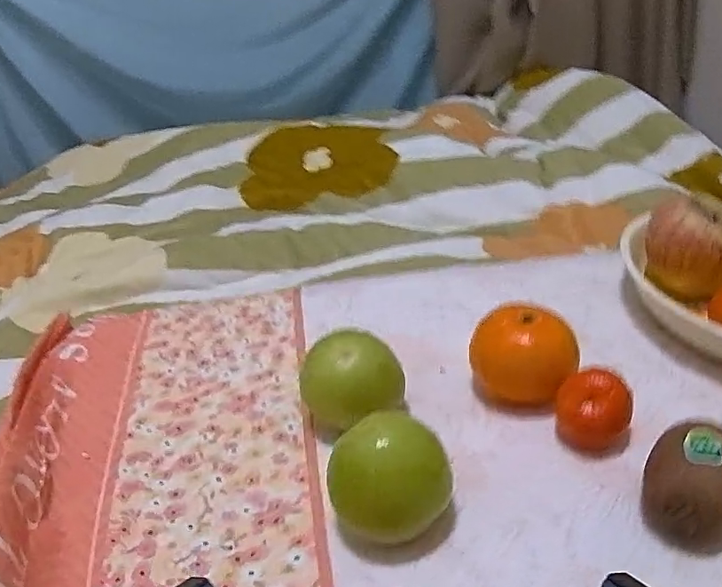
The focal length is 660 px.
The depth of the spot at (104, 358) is 42 centimetres.
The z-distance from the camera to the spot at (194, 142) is 120 centimetres.
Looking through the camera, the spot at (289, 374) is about 39 centimetres away.
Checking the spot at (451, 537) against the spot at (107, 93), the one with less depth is the spot at (451, 537).
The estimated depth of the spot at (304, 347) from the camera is 41 centimetres.
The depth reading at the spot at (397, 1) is 152 centimetres.
